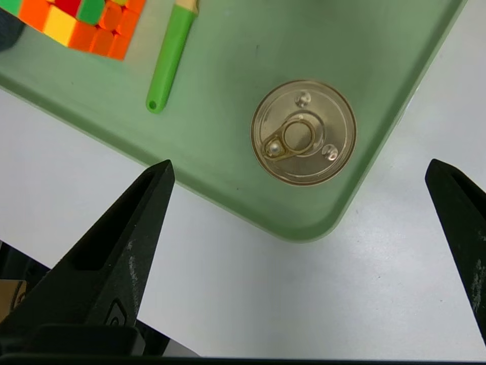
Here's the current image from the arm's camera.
Do you know how wide the short round tin is in inches? -> about 2.5in
Along the viewing direction, how far away is the green tray in inches? -> about 9.0in
At what distance from the camera does the short round tin appear in inches? -> about 7.9in
